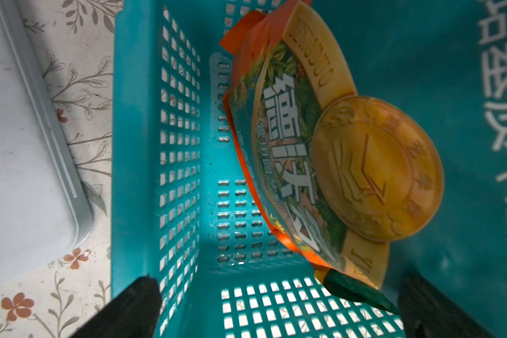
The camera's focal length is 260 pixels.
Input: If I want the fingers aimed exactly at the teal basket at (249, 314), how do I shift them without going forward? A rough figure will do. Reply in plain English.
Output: Slide 2 cm to the left and 11 cm down.
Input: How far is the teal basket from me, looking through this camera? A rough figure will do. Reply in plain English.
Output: The teal basket sits about 19 cm away.
